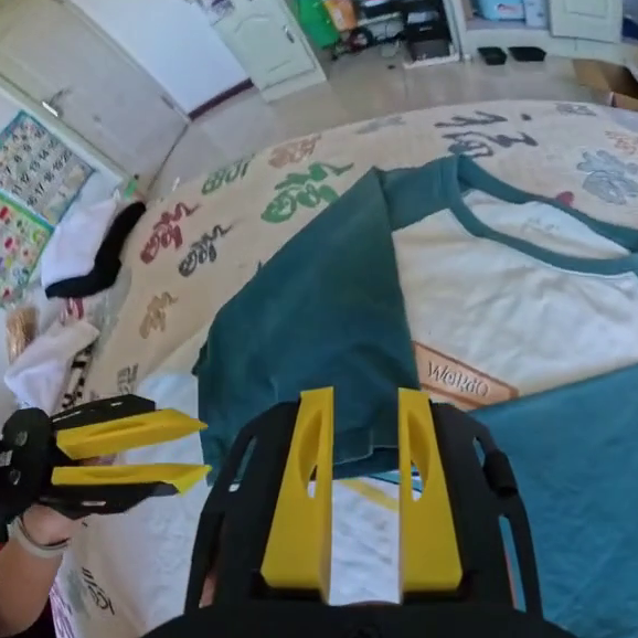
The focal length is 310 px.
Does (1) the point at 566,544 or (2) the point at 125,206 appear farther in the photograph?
(2) the point at 125,206

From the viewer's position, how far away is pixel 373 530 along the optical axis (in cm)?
14.9

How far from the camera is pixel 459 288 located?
0.643 ft

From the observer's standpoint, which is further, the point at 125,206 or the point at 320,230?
the point at 125,206

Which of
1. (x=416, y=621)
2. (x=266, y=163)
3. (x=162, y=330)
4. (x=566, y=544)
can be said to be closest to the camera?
(x=416, y=621)

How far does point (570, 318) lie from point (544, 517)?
0.12 m

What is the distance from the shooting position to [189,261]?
1.149 feet

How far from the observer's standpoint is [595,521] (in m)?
0.10

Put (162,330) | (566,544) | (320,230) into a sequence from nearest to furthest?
(566,544) → (320,230) → (162,330)

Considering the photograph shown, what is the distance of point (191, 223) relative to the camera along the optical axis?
394 mm

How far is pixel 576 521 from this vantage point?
103mm

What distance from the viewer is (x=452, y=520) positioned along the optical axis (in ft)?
0.18

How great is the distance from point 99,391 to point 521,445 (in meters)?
0.45

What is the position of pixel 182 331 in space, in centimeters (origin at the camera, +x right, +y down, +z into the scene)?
(-13.5, 0.7, 29.8)

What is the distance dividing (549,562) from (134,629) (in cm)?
40.6

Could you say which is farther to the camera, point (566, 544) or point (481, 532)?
point (566, 544)

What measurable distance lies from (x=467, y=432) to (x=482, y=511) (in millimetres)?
28

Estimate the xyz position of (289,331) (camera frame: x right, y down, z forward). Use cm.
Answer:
(-2.1, 0.9, 22.8)

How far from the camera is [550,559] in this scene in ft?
0.33

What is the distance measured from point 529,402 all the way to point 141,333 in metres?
0.38

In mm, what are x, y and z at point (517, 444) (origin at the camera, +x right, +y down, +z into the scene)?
(109, 64, 137)

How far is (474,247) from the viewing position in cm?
20.6

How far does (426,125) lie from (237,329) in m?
0.29
